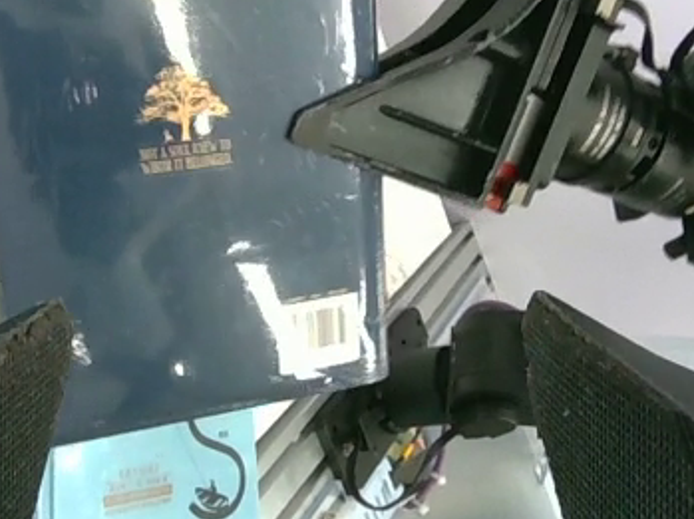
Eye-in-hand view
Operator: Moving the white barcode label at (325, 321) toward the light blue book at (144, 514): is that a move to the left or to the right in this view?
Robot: Left
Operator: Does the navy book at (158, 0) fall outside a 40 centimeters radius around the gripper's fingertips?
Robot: No
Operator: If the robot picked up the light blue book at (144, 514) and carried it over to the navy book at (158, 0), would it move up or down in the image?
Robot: Up
